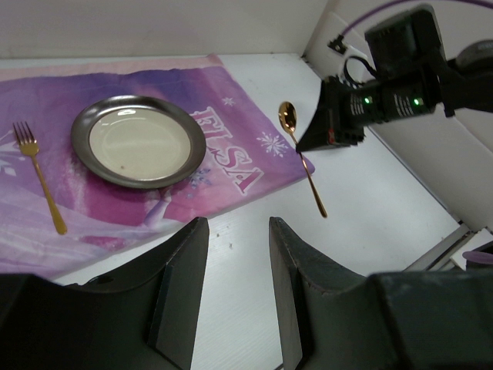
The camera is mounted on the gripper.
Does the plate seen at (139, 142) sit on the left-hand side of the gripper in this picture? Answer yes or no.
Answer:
yes
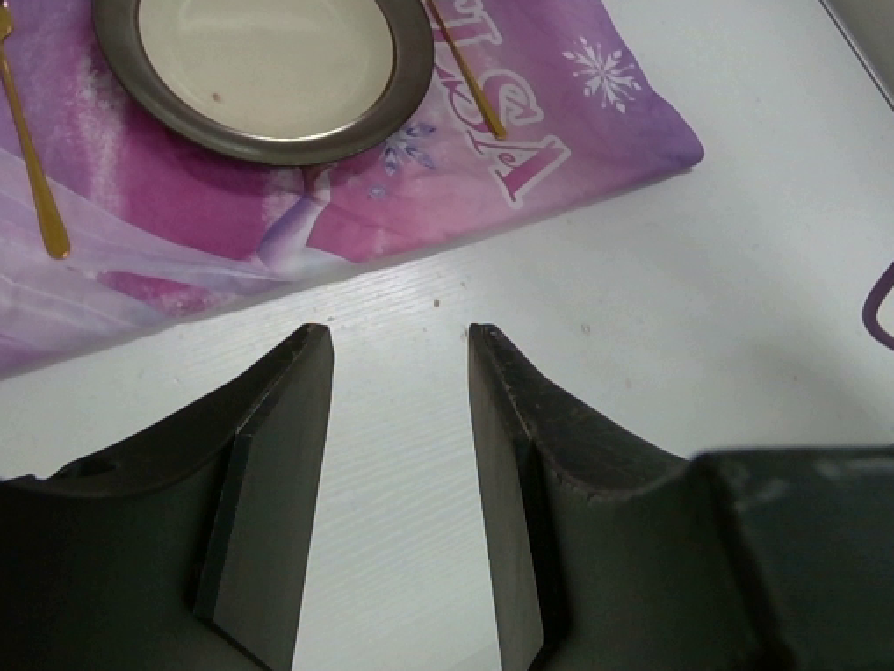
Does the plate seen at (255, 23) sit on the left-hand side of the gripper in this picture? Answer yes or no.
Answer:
yes
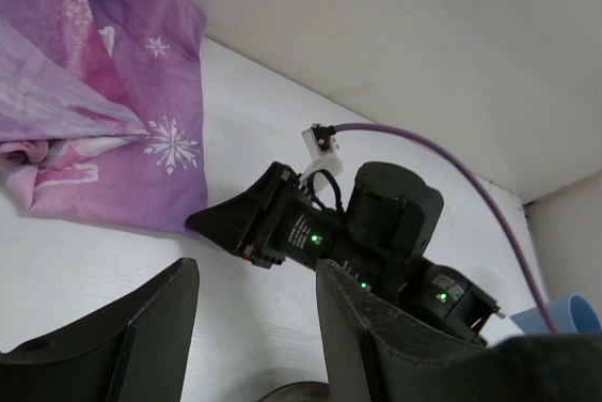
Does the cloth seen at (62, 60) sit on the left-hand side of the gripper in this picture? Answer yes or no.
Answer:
yes
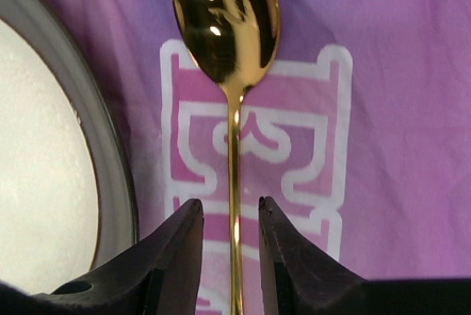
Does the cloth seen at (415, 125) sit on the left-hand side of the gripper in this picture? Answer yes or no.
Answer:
no
